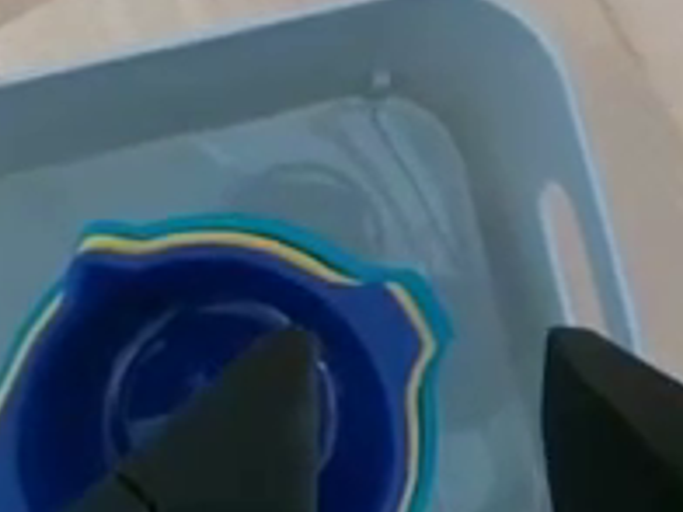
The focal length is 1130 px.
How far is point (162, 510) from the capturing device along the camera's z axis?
68mm

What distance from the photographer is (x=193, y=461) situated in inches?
2.91

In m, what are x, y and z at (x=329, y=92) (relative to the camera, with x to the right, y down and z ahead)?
(-0.003, -0.039, 0.266)

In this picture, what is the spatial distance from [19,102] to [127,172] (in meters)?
0.066

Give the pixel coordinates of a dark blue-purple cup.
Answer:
[148, 405]

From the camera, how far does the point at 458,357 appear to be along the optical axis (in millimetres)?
278

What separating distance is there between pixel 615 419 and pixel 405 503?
0.464ft

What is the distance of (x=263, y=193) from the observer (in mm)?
277

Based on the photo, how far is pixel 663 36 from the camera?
283mm

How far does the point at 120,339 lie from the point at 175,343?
13mm

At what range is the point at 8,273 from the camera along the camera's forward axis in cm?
27.3

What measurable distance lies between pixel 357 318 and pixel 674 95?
0.379ft

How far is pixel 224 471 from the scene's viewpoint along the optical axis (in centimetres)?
7.3

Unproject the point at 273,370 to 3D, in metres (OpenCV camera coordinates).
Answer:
(-0.005, 0.009, 0.090)

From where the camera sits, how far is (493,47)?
215mm
